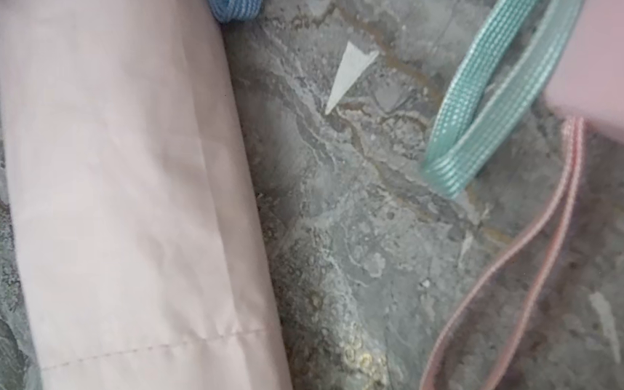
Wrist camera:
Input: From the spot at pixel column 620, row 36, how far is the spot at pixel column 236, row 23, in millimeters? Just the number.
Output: 113
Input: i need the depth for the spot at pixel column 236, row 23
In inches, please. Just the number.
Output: 6.3
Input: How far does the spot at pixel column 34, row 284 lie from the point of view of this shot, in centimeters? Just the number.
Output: 14.0
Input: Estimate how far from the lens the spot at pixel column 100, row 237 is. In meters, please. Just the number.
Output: 0.130
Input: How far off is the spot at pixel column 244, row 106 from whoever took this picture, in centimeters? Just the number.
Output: 15.6
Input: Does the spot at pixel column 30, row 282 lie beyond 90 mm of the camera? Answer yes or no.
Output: yes
